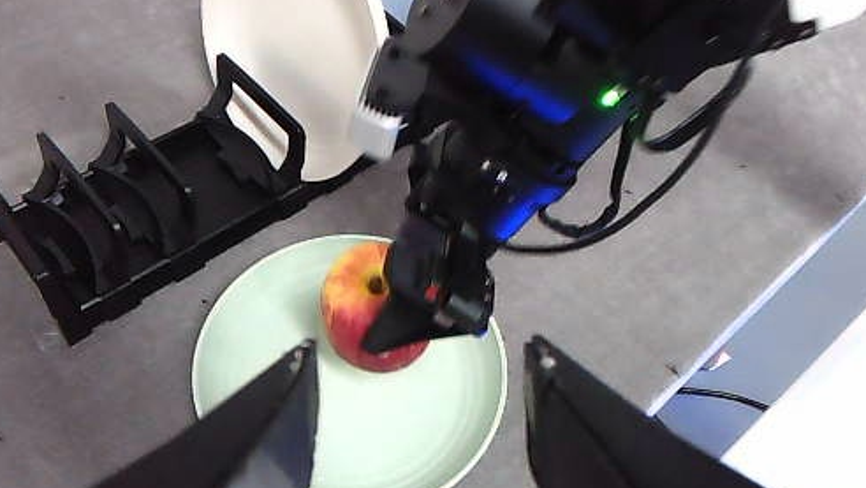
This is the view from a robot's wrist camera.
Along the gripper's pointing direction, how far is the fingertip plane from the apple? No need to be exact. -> 13 inches
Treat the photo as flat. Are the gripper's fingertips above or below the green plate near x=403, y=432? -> above
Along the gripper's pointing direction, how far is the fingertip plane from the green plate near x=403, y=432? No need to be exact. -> 12 inches
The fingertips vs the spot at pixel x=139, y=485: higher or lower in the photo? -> higher
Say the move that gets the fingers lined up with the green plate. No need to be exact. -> 0 inches to the left / 9 inches down
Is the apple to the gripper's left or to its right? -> left
